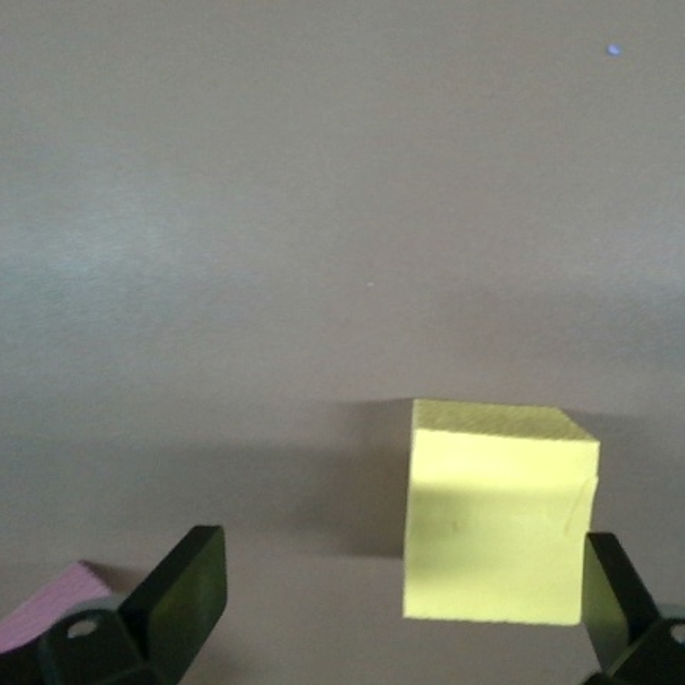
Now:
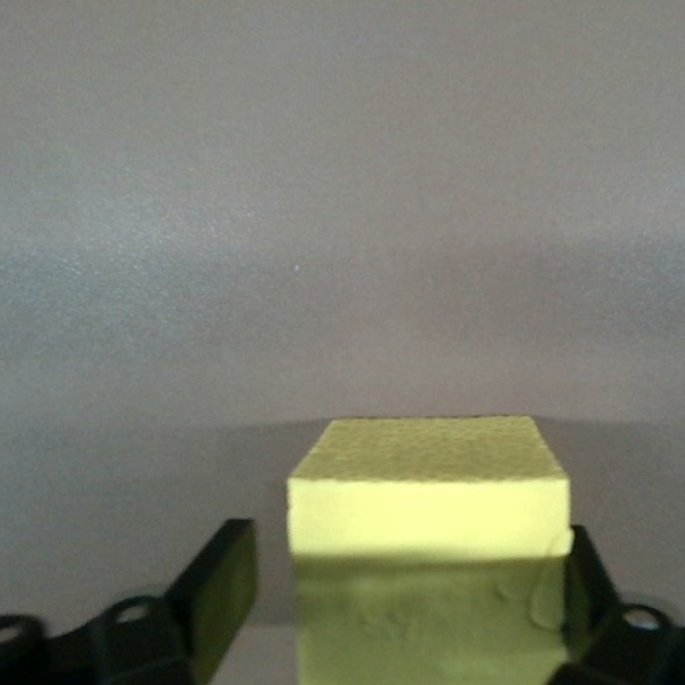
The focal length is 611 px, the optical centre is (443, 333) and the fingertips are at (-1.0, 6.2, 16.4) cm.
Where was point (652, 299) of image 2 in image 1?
[628, 320]
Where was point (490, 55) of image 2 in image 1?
[518, 136]
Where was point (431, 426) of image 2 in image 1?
[488, 408]
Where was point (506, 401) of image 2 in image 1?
[520, 389]
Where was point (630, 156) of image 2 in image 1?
[616, 216]
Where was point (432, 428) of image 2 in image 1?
[490, 409]
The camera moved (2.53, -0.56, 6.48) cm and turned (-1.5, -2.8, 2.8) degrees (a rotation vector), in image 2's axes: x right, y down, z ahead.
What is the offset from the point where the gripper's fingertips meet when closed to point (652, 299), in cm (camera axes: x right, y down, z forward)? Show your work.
Same point in image 1: (628, 320)
Lens distortion: small
Corrected for the turn = (628, 320) rotated by (1.5, 2.8, -2.8) degrees = (660, 294)
Parallax in x = 660 − 652 = 8 px, too small to triangulate
Estimated depth ≈ 18.4 cm
Right of the camera = (x − centre x) × depth / focal length = (652 − 443) × 18.4 / 611 = 6.3 cm
Down from the camera = (y − centre y) × depth / focal length = (299 − 333) × 18.4 / 611 = -1.0 cm
From the fingertips = (right, down, depth) − fingertips = (6.3, -1.0, 18.4) − (-1.0, 6.2, 16.4) = (7.3, -7.2, 2.0) cm
Between the fingers? no
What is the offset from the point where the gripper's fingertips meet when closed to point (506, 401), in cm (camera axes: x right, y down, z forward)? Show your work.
Same point in image 1: (520, 389)
Lens distortion: small
Corrected for the turn = (520, 389) rotated by (1.5, 2.8, -2.8) degrees = (553, 369)
Parallax in x = 553 − 506 = 47 px
Pixels from centre = 553 − 443 = 110 px
Depth = (focal length × move right − pixels from centre × move ahead) / parallax = (611 × 2.53 − 110 × 6.48) / 47 = (1545.83 − 712.8) / 47 = 833.03 / 47 = 17.7 cm
Right of the camera = (x − centre x) × depth / focal length = (506 − 443) × 17.7 / 611 = 1.8 cm
Down from the camera = (y − centre y) × depth / focal length = (401 − 333) × 17.7 / 611 = 2.0 cm
From the fingertips = (right, down, depth) − fingertips = (1.8, 2.0, 17.7) − (-1.0, 6.2, 16.4) = (2.8, -4.2, 1.3) cm
Between the fingers? no
